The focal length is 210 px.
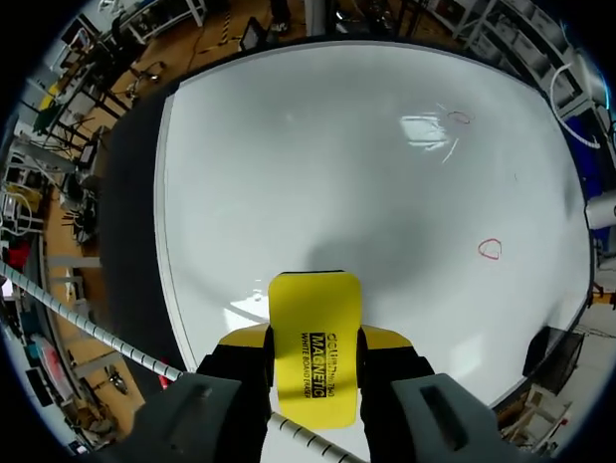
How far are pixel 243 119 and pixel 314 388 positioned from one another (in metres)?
0.240

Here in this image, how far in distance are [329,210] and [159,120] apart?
0.264m

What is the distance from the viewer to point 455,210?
17.3 cm

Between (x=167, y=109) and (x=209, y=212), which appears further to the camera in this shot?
(x=167, y=109)

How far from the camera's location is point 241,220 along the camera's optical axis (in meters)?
0.182

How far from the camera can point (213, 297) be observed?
0.577 ft

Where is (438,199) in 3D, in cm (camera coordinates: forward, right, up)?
(17.5, 12.6, 3.2)

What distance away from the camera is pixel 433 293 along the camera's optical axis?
165mm

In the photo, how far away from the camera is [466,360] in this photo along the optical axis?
0.152m

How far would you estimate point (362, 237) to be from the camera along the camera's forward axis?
175 mm

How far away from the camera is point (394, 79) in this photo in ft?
0.635

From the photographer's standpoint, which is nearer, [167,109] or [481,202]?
[481,202]

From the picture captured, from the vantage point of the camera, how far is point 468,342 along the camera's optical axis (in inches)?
6.11

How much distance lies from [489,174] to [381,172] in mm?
148

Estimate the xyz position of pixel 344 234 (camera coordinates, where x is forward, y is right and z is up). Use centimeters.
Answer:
(17.6, 3.1, -0.2)

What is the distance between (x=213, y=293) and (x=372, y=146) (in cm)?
20.5
